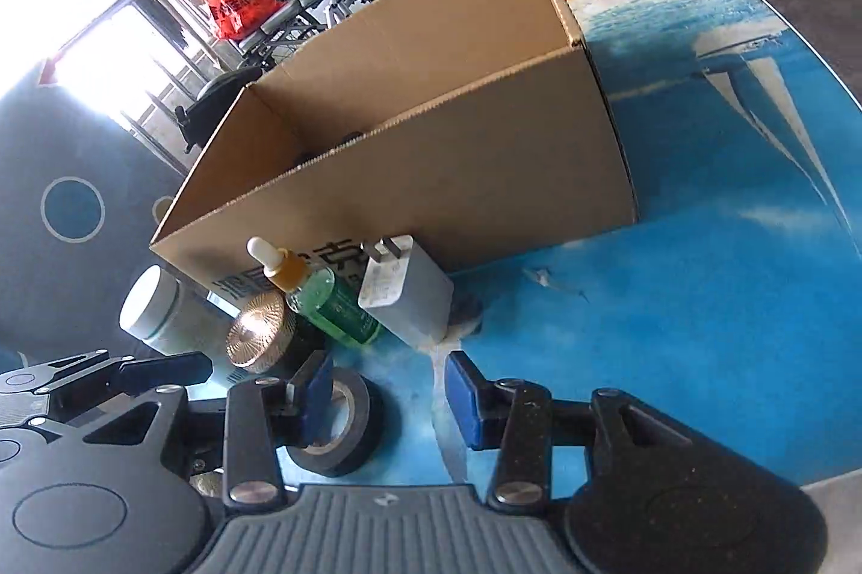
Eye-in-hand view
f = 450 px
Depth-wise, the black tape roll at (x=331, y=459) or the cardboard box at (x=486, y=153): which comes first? cardboard box
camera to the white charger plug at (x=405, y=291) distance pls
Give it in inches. 9.0
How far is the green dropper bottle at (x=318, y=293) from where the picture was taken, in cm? 25.7
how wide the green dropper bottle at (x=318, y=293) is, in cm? 3.2
